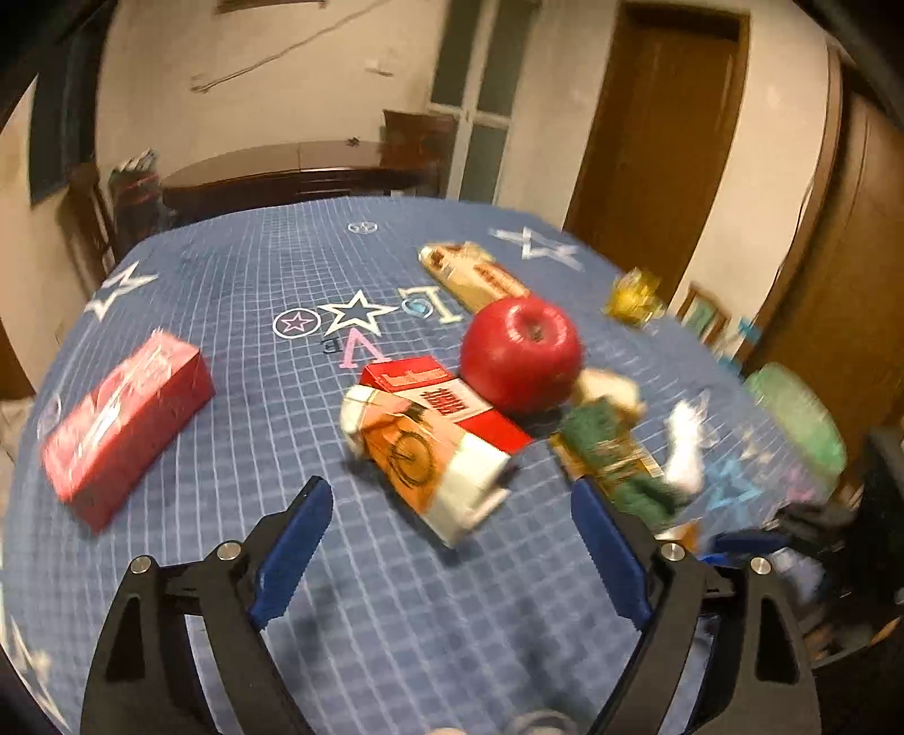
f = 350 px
Q1. Roughly where is the red apple relative to the camera, in centimeters? Use x right, y down, z forward for the axes and give x, y, z.
A1. [4.1, -1.4, 19.7]

